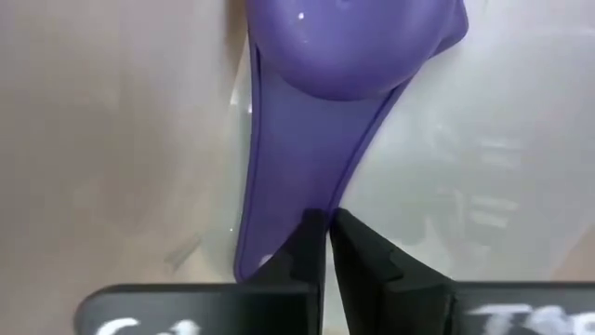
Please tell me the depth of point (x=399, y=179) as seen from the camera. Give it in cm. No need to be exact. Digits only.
8
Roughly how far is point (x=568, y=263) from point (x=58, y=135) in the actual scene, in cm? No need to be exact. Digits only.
15
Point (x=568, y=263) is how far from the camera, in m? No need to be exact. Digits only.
0.08
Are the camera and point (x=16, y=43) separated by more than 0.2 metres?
No
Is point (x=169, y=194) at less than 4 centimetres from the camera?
No
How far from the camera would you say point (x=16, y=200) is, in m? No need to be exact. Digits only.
0.10
